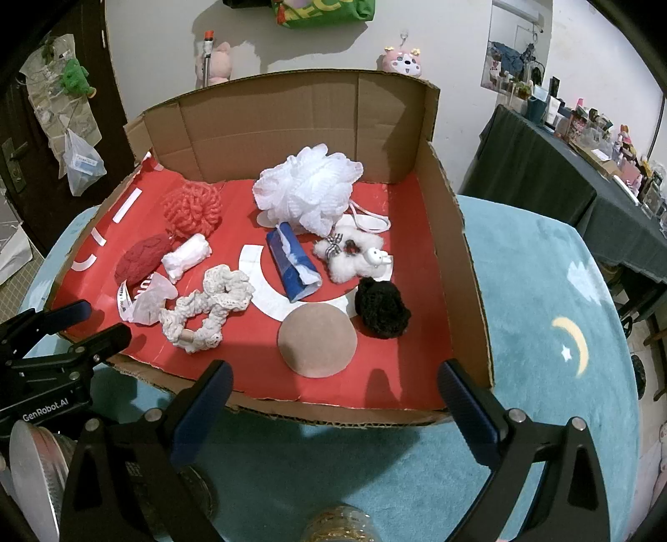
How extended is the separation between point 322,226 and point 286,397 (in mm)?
137

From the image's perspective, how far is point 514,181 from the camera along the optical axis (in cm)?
68.1

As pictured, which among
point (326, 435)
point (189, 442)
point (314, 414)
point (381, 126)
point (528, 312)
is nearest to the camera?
point (189, 442)

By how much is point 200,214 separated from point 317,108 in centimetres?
16.0

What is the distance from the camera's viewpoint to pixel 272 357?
0.554 feet

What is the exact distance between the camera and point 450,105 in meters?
0.758

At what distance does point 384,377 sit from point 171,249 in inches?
9.09

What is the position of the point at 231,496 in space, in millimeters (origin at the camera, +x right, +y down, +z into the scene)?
(-67, 134, 115)

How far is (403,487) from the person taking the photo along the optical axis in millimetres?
121

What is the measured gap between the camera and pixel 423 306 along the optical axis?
0.176m

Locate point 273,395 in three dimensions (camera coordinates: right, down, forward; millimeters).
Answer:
(-39, 68, 152)

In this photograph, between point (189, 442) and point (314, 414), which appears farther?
point (314, 414)

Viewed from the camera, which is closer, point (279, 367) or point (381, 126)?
point (279, 367)

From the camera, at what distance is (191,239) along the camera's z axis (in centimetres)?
20.5

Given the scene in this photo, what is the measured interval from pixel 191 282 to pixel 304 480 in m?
0.183

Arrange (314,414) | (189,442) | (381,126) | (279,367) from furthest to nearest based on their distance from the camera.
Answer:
1. (381,126)
2. (279,367)
3. (314,414)
4. (189,442)

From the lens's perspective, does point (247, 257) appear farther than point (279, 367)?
Yes

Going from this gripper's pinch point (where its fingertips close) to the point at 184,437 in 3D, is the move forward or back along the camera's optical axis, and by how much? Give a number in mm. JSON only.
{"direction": "back", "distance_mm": 69}

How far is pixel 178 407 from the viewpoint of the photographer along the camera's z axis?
6.7 centimetres

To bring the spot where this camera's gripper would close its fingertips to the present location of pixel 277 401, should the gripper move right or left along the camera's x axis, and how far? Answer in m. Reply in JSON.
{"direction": "left", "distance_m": 0.036}

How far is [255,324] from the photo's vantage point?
0.602 ft

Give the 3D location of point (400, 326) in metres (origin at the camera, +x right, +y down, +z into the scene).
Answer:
(0.043, 0.024, 0.163)

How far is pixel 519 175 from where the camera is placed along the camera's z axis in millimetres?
646

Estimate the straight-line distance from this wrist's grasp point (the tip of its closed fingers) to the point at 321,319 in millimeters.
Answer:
50

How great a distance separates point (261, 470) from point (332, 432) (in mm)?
54

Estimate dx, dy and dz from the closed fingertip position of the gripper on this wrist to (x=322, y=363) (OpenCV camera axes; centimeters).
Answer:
(-0.8, 1.0, 2.8)

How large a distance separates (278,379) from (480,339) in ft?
0.408
